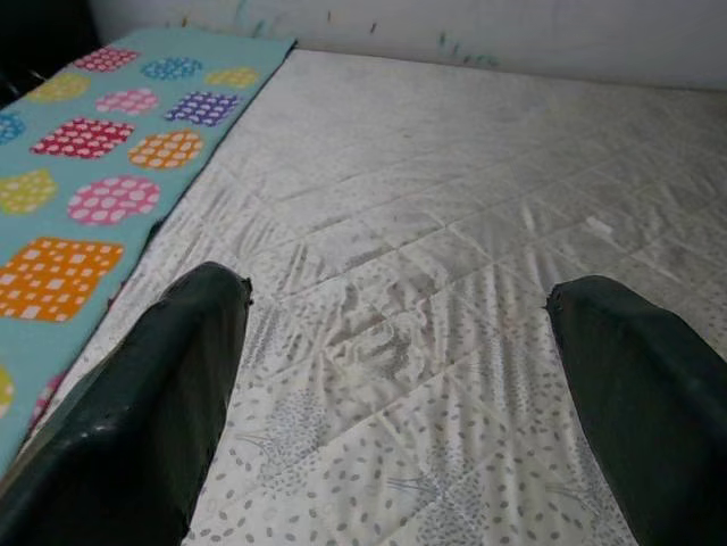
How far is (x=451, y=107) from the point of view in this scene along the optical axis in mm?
1001

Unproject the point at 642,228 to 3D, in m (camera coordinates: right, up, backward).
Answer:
(0.432, 0.063, -0.720)

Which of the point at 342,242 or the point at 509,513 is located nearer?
the point at 509,513

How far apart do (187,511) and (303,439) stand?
385mm

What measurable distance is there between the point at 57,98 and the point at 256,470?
87.6cm

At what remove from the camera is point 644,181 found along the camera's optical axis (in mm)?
824

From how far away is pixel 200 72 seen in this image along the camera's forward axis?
103.8 cm

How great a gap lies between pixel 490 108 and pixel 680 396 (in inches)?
40.91

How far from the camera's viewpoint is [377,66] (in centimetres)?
115.4

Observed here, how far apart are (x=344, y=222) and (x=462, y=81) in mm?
638

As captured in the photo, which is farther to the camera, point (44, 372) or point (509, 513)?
point (44, 372)

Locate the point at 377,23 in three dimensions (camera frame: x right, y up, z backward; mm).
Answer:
(35, 625, -1181)

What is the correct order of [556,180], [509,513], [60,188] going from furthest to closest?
1. [556,180]
2. [60,188]
3. [509,513]

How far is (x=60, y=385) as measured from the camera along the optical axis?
46.8 centimetres

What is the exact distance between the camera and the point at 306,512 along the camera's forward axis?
390mm

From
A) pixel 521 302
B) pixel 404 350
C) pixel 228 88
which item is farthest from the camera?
pixel 228 88

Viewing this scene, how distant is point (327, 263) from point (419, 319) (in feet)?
0.48

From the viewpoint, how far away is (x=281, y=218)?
2.235 feet

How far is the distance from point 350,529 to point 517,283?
0.37 m

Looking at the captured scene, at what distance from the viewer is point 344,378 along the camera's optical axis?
1.601 feet

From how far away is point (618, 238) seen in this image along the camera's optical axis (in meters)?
0.70

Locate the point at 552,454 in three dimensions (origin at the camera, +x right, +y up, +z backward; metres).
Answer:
(0.178, -0.176, -0.439)
